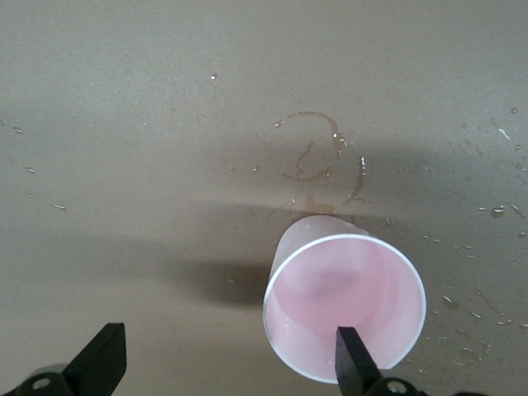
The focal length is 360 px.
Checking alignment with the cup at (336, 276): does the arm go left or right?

From what I can see, right.

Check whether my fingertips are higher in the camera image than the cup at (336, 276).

No.

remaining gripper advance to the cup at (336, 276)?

86 millimeters.

